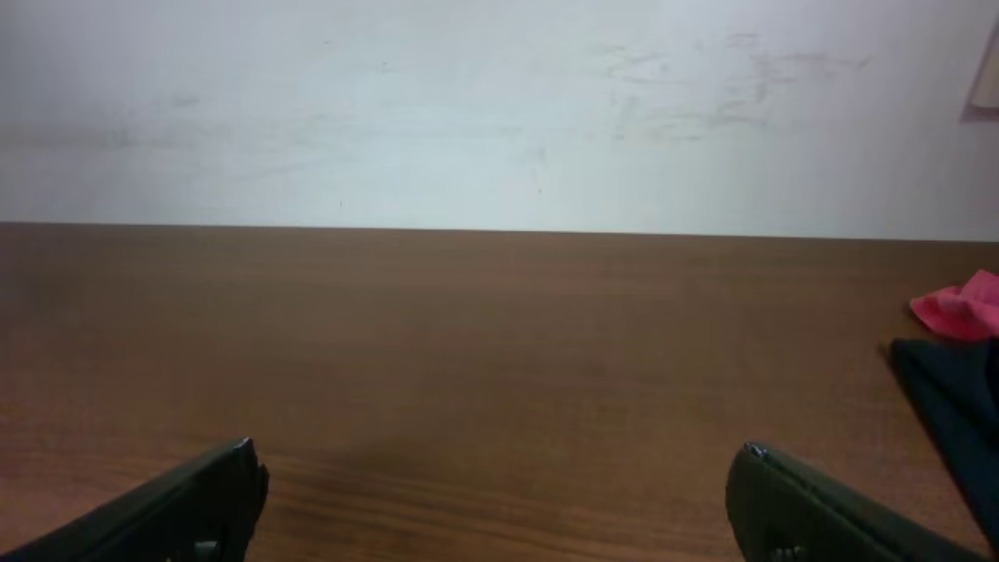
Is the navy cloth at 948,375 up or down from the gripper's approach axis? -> down
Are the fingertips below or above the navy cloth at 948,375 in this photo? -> below
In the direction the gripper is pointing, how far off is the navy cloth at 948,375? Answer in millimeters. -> approx. 211 millimeters
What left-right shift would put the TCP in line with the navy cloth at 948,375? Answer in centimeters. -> right by 30.4 centimeters
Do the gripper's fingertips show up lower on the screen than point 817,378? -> yes
